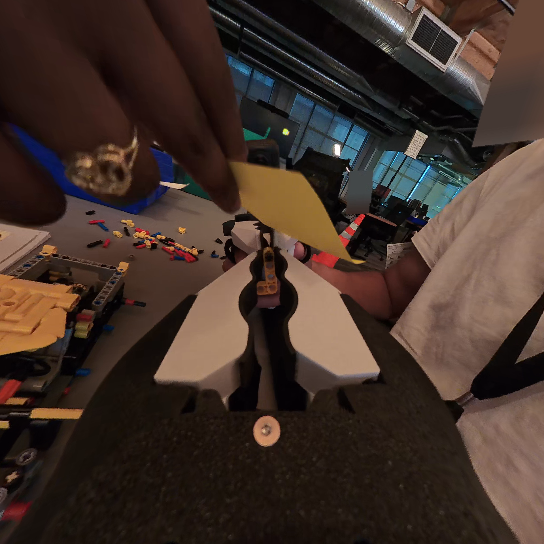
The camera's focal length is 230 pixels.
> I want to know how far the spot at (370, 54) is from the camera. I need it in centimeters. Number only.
422.2
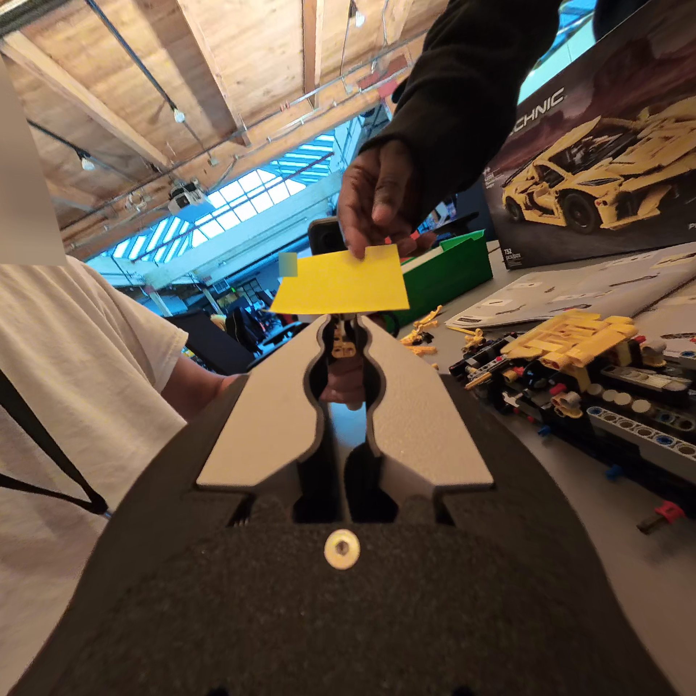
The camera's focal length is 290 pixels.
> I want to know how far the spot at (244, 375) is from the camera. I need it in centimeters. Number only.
9.4
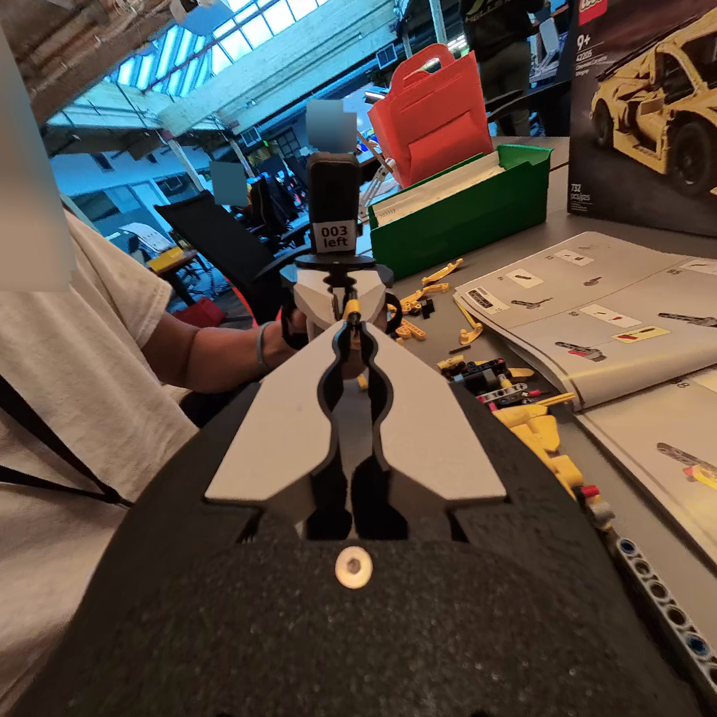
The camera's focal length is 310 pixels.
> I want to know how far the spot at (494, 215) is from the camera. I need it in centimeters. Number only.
48.1
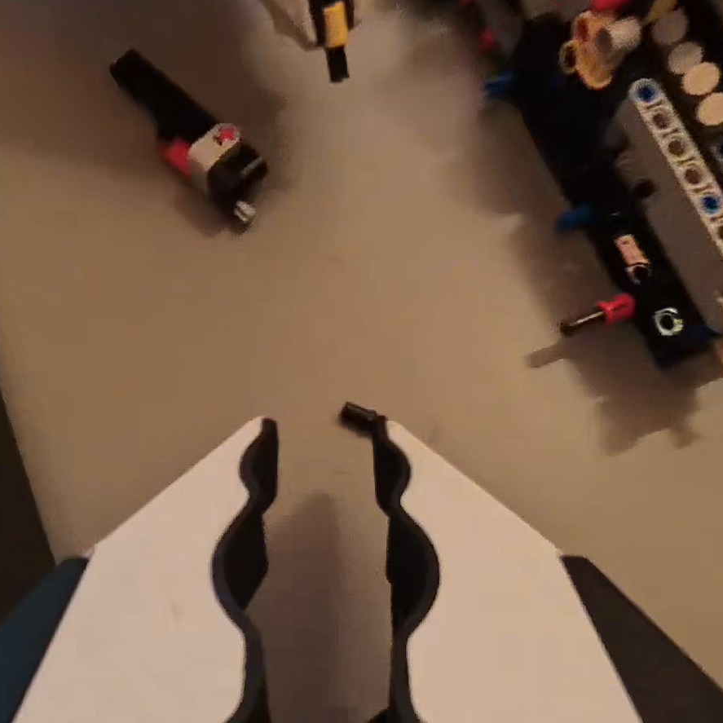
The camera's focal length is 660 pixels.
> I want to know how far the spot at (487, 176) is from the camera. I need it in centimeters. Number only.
21.7
